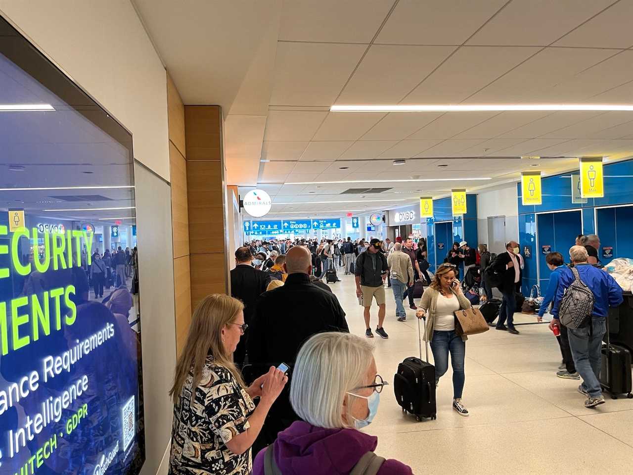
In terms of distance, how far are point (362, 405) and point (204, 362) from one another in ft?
2.61

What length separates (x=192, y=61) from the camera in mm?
2725

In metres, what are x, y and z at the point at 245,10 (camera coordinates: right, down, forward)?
(-0.35, -1.14, 2.12)

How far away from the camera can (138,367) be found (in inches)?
70.4

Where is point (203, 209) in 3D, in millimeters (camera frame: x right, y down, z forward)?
(-997, -250, 3732)

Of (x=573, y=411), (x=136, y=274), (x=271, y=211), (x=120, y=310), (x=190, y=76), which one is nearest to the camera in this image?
(x=120, y=310)

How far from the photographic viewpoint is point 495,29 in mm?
2980

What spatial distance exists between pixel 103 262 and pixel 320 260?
16.3m

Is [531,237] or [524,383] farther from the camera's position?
[531,237]

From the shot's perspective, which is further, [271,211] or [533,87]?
[271,211]

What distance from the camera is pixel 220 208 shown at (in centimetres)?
376

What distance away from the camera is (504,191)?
45.3 ft

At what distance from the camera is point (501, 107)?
16.5 feet

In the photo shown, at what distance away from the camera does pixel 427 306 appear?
4410mm

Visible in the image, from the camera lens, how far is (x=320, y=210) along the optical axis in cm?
2756

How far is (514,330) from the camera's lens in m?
7.65

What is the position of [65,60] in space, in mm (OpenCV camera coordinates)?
(-693, -488, 1173)

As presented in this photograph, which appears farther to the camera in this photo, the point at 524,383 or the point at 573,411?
the point at 524,383

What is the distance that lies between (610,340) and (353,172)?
6.16 meters

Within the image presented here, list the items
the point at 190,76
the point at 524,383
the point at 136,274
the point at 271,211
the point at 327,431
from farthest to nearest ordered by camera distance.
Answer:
the point at 271,211 → the point at 524,383 → the point at 190,76 → the point at 136,274 → the point at 327,431

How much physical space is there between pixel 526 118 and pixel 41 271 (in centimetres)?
595

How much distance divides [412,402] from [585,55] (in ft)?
11.3

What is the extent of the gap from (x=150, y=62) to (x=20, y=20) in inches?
60.1
